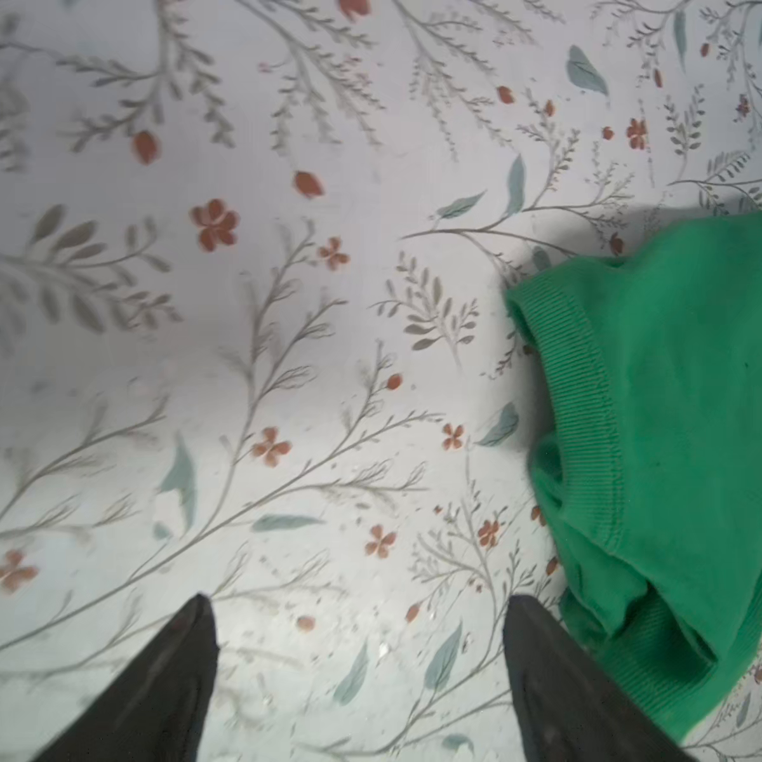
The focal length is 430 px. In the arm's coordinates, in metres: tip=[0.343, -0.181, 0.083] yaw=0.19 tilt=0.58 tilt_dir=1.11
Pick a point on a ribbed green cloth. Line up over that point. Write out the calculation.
Ribbed green cloth: at (695, 456)
Going straight down, the gripper lands at: (287, 514)
Gap right in the image ≈ 0.174 m
Gap up in the image ≈ 0.016 m
Image right, in the arm's axes = (cos(yaw), sin(yaw)) = (cos(0.19), sin(0.19)) = (0.982, 0.189)
Image up, in the arm's axes = (-sin(yaw), cos(yaw)) = (-0.189, 0.982)
Move = gap right * image right + gap up * image up = 0.174 * (0.982, 0.189) + 0.016 * (-0.189, 0.982) = (0.168, 0.049) m
Goal = tip + move = (0.343, -0.181) + (0.168, 0.049) = (0.511, -0.132) m
Distance to move = sqrt(0.168^2 + 0.049^2) = 0.175 m
Lined up before moving (within 0.02 m)? 0.175 >= 0.02, so no
